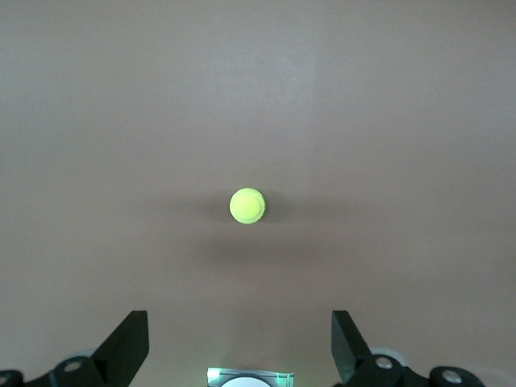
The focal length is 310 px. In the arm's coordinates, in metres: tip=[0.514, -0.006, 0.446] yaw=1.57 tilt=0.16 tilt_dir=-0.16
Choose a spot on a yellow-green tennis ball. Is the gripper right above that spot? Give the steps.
Yellow-green tennis ball: pixel (247, 201)
Where the gripper would land: (260, 172)
Offset right in the picture ≈ -0.024 m
Offset up in the picture ≈ -0.046 m
Picture right, in the arm's axes = (cos(yaw), sin(yaw)) = (cos(1.57), sin(1.57)) = (0.001, 1.000)
Picture up, in the arm's axes = (-sin(yaw), cos(yaw)) = (-1.000, 0.001)
Move = offset right × picture right + offset up × picture up = -0.024 × (0.001, 1.000) + (-0.046) × (-1.000, 0.001) = (0.046, -0.024) m
Target = tip + move = (0.514, -0.006) + (0.046, -0.024) = (0.560, -0.030) m
Distance to move = √(0.046² + (-0.024)²) = 0.052 m
Lined up (within 0.02 m)? 0.052 ≥ 0.02, so no
